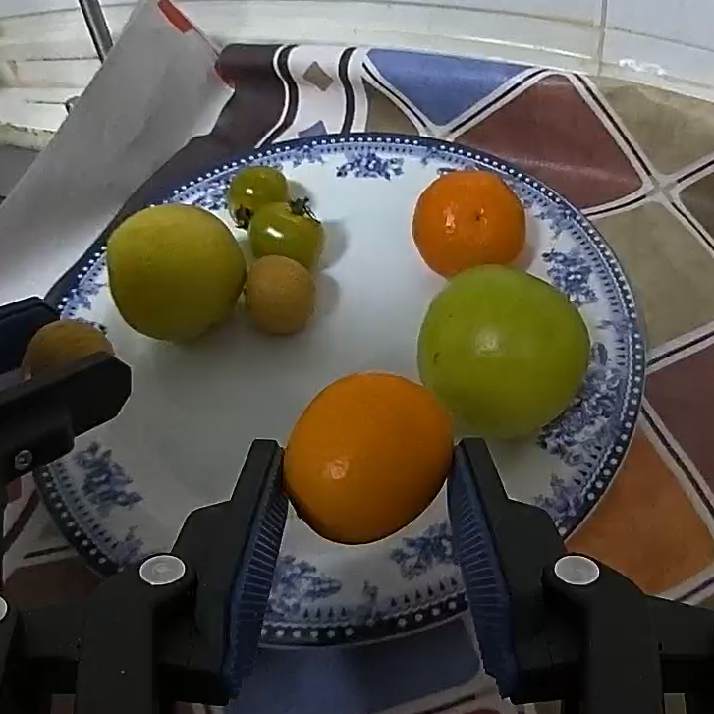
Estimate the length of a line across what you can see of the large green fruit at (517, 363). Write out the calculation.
True span ~ 4.8 cm
Edges: (422, 320), (579, 392)
Apparent span = sqrt((579 - 422)**2 + (392 - 320)**2) = 173 px
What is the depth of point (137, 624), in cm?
6.4
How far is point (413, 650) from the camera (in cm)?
13.6
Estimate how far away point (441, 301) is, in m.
0.165
